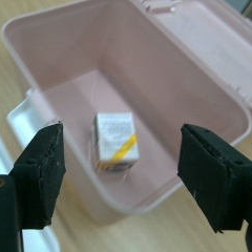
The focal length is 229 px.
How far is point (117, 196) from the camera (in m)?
0.278
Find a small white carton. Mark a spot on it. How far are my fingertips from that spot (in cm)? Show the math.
Where the fingertips would meet: at (120, 138), depth ≈ 11.2 cm
Small white carton: at (114, 143), depth ≈ 26.1 cm
Ahead = object depth - fingertip depth = 26.1 - 11.2 = 14.9 cm
Right of the fingertips ≈ 0.5 cm
Down from the fingertips ≈ 1.4 cm
Total distance = sqrt(ahead^2 + right^2 + down^2) = sqrt(14.9^2 + 0.5^2 + 1.4^2) = 15.0 cm
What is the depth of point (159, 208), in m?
0.278
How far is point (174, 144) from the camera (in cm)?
30.6
